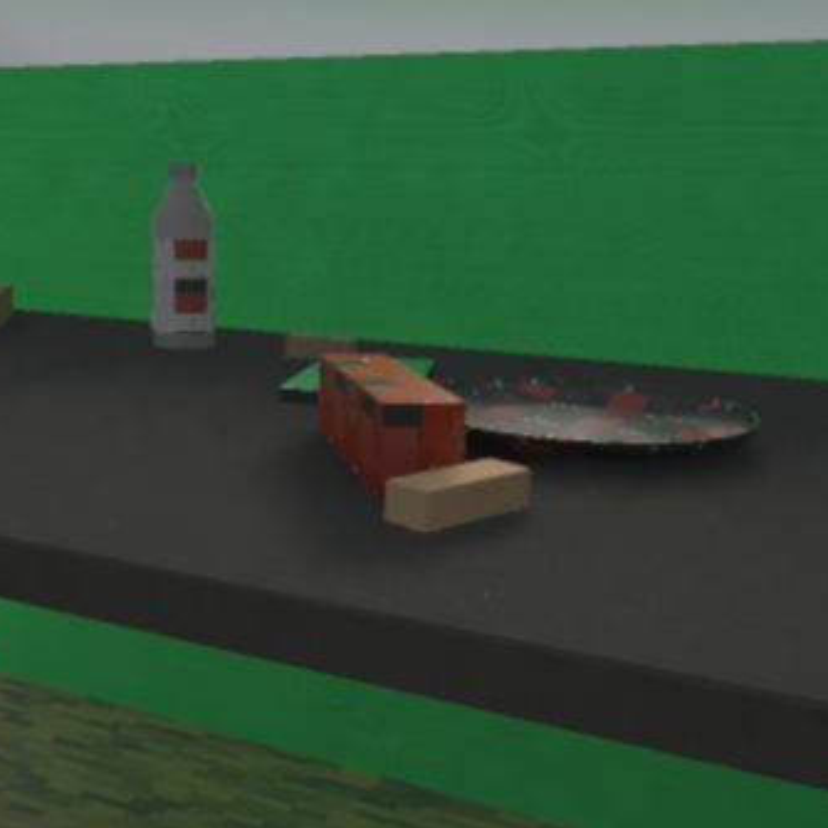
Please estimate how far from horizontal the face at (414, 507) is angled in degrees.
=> 90°.
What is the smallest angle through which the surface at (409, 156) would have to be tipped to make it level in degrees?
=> 90°.
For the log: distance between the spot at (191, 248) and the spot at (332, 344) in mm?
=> 177 mm.
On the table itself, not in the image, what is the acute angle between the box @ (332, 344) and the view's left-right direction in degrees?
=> 24°.
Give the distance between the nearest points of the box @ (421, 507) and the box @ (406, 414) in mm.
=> 8 mm.
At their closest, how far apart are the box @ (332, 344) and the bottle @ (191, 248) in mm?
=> 97 mm.
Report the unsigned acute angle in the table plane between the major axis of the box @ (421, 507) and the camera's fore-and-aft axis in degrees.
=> 43°.
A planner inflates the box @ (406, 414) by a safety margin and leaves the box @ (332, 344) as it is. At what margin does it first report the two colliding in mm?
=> 298 mm.
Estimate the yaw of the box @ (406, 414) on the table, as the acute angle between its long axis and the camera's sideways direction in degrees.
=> 75°.
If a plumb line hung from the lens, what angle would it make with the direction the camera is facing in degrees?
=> 79°.
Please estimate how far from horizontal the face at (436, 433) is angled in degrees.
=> 90°.
